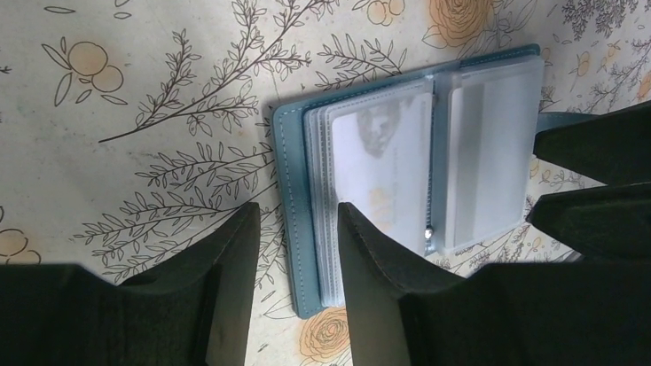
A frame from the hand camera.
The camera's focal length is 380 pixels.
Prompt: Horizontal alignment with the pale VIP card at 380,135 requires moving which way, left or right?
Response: right

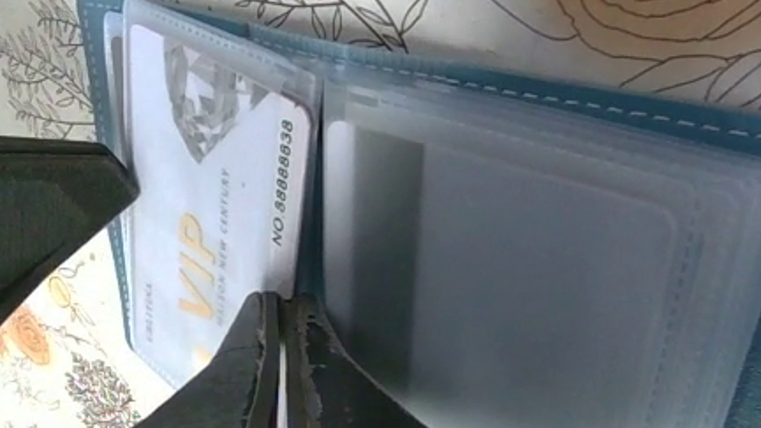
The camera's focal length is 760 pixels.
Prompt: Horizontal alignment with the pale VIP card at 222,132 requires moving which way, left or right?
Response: left

